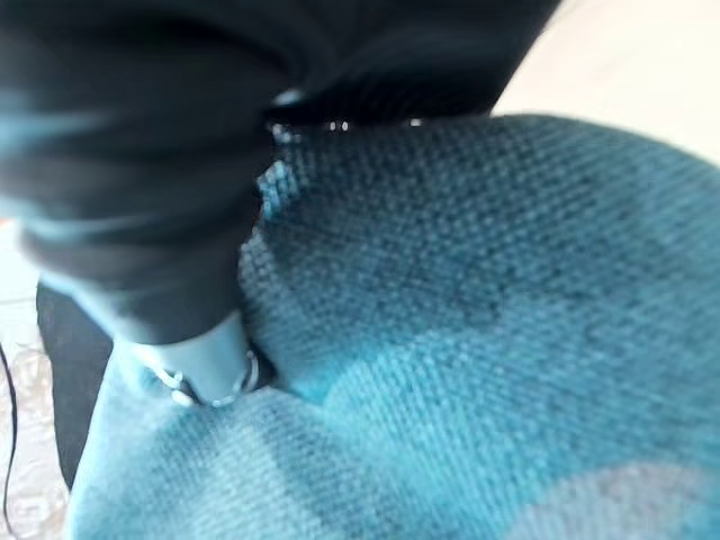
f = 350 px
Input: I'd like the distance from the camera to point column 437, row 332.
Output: Estimated at 2.9 in.
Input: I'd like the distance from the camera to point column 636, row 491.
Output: Estimated at 2.6 in.
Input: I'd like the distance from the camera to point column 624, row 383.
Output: Estimated at 2.6 in.
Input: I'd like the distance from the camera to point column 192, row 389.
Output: Estimated at 3.4 in.
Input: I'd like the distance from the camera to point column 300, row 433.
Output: Estimated at 3.5 in.
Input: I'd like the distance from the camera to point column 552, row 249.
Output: Estimated at 2.6 in.
